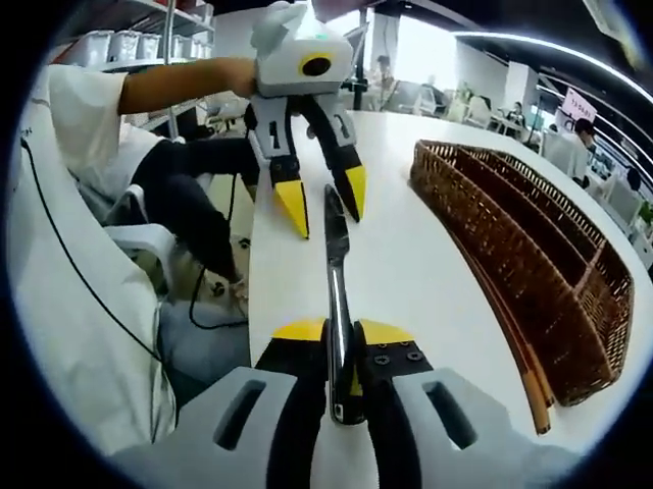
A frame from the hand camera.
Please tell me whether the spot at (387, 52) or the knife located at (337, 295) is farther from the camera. the spot at (387, 52)
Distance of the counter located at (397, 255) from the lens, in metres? 0.171 m
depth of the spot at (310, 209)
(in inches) 8.3 in
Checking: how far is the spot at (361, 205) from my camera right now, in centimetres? 19.8 cm
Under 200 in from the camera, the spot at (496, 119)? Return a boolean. true
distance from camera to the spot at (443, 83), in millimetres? 3203 mm
